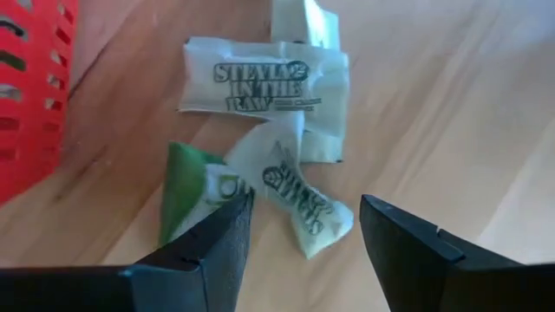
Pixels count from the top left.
**Question:** What move do the gripper fingers need, in their own frame, to reach the white sachet at pixel [299, 192]?
**Answer:** Left 0.4 cm, up 0.4 cm and forward 0.2 cm

